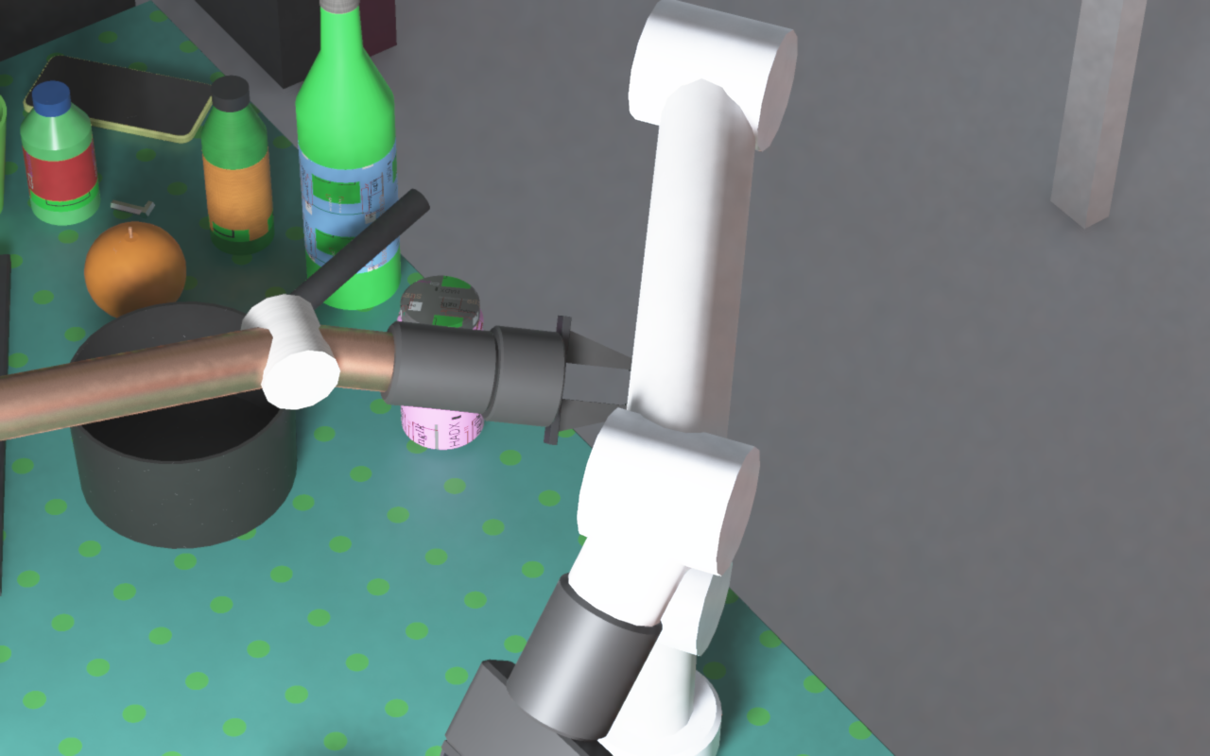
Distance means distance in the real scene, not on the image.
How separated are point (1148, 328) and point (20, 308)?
5.701ft

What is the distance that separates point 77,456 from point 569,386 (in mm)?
1458

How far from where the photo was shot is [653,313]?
1.77 metres

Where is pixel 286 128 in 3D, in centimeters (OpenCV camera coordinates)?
(-41.1, -32.2, 408.4)

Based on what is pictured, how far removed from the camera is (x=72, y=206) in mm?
2590

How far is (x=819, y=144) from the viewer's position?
4082 mm

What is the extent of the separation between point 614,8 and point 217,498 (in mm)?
2055

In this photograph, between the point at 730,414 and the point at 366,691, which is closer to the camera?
the point at 366,691

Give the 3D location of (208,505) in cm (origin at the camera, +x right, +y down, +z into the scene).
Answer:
(-29.2, 9.4, 232.5)

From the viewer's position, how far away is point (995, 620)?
138.55 inches

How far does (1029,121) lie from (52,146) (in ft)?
6.14

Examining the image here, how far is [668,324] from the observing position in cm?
176.5

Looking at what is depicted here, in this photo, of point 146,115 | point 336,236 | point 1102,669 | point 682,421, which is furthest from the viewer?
point 1102,669

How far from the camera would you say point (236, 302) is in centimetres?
254.2

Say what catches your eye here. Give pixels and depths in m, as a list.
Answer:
- phone (130, 98): 2.704 m
- hex key (133, 208): 2.609 m

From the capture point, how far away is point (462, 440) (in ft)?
7.95

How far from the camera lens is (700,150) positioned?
5.973 feet
